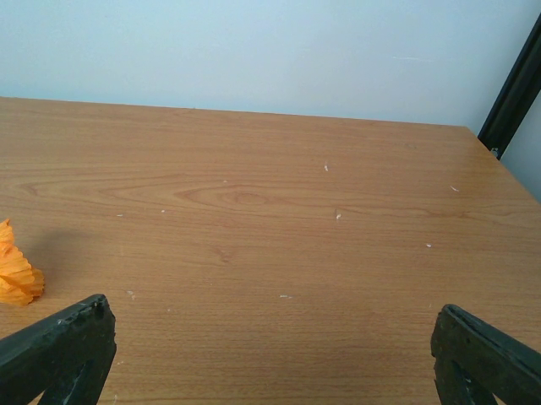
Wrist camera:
Compute the depth of the surface at 450,277 in camera coordinates. (Unit: millimetres) Number only.
247
What's the distance from my viewpoint to the surface at 21,254? (Unit: millimetres) Number only.
188
What's the distance from my viewpoint to the surface at 140,36? (Unit: millimetres) Number only.
407
Seen from the camera, which is farther off, the surface at 347,113 or the surface at 538,224?
surface at 347,113
Could you figure out which of the surface at 268,184 and the surface at 461,55 is farther away?
surface at 461,55
how far between the surface at 21,254 and the surface at 461,55
(Unit: millimetres) Number only.
486
